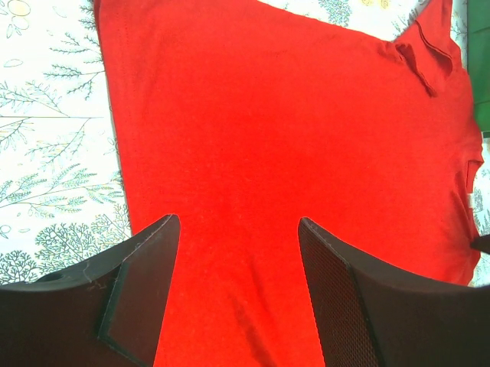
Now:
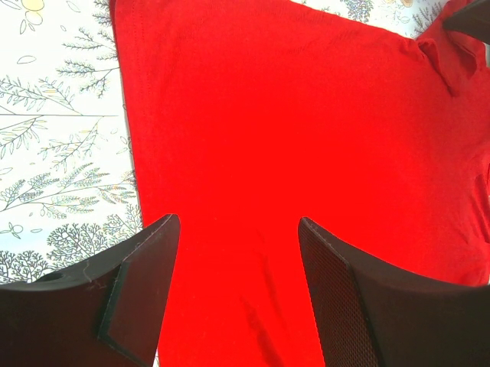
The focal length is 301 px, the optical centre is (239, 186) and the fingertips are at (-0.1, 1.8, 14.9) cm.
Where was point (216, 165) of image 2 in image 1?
[203, 165]
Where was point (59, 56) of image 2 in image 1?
[46, 60]
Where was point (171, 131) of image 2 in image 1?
[158, 133]
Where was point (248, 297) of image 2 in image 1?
[236, 294]
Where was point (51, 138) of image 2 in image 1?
[39, 139]
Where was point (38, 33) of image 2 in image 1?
[25, 37]
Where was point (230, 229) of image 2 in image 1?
[217, 228]
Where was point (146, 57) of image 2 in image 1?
[131, 61]
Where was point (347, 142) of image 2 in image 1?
[330, 142]
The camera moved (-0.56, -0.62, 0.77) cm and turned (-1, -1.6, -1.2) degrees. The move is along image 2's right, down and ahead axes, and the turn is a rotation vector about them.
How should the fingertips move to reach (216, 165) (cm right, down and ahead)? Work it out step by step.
Same point in image 1: (203, 165)
Lens distortion: small
With the camera's turn undone = (203, 165) rotated by (1, 1.6, 1.2) degrees = (212, 159)
Disparity in y = 159 - 165 = -6 px, too small to triangulate
Estimated depth ≈ 26.9 cm
Right of the camera = (x - centre x) * depth / focal length = (216 - 239) * 26.9 / 301 = -2.1 cm
Down from the camera = (y - centre y) * depth / focal length = (165 - 186) * 26.9 / 301 = -1.9 cm
Offset = (right, down, depth) - fingertips = (-2.1, -1.9, 26.9) - (-0.1, 1.8, 14.9) = (-2.0, -3.7, 12.0) cm
Between the fingers? no
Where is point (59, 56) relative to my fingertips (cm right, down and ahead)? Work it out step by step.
Same point in image 1: (46, 60)
Lens distortion: small
With the camera's turn undone = (46, 60) rotated by (1, 1.6, 1.2) degrees = (59, 52)
Disparity in y = 52 - 56 = -4 px, too small to triangulate
Estimated depth ≈ 20.8 cm
Right of the camera ≈ -12.6 cm
Down from the camera ≈ -9.1 cm
Offset = (right, down, depth) - fingertips = (-12.6, -9.1, 20.8) - (-0.1, 1.8, 14.9) = (-12.5, -10.9, 5.9) cm
Between the fingers? no
